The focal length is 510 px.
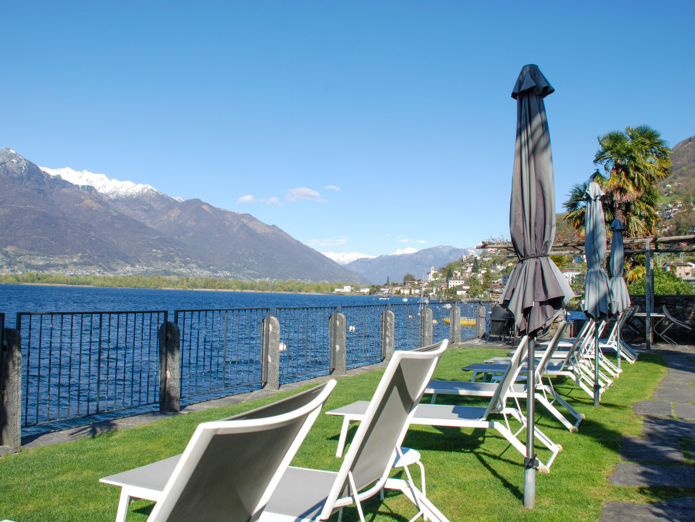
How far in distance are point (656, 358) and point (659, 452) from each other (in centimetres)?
833

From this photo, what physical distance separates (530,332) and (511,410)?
1.19 metres

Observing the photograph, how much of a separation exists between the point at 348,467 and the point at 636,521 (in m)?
2.10

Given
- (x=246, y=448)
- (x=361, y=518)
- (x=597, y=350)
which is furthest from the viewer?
(x=597, y=350)

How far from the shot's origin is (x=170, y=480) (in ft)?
4.39

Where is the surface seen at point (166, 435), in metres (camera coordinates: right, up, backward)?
(-1.78, -1.71, -4.99)

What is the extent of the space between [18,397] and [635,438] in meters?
5.72

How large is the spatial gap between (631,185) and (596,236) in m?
13.4

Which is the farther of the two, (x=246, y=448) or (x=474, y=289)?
(x=474, y=289)

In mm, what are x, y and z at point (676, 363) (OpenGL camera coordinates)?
(7009, -2186, -10856)

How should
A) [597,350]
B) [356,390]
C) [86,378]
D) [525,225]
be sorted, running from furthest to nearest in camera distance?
[86,378]
[356,390]
[597,350]
[525,225]

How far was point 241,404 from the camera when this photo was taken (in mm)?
6526

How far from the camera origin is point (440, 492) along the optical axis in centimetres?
362

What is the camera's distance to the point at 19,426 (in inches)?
174

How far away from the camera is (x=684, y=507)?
128 inches

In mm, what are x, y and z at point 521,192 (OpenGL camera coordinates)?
(1347, 530, -3952)

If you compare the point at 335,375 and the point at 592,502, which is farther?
the point at 335,375

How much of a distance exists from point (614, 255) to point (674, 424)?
14.9 ft

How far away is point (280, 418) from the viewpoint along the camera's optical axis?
5.04ft

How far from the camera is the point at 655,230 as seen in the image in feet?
67.4

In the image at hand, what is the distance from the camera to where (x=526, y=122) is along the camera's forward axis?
4005 mm

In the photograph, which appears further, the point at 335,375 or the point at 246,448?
the point at 335,375

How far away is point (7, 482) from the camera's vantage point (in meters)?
3.63
